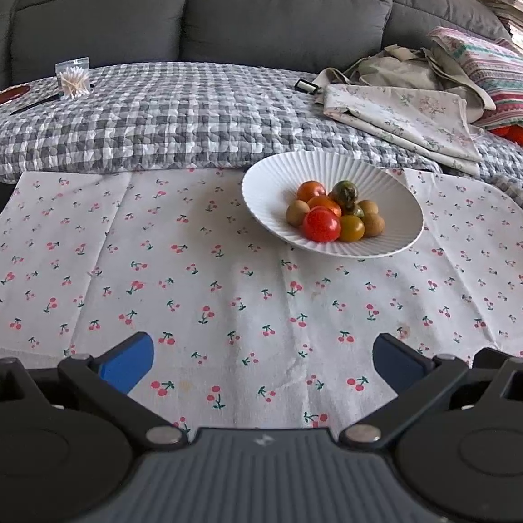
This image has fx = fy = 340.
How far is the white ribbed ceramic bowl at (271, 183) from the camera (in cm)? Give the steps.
True size ~ 20.9 cm
Opposite edges: (242, 183), (423, 225)
Size in the image = sqrt((423 - 242)**2 + (225 - 183)**2) = 186 px
Depth = focal length * true size / size in the image = 340 * 20.9 / 186 = 38.2 cm
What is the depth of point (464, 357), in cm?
26.3
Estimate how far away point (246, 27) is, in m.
0.760
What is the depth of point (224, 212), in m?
0.395
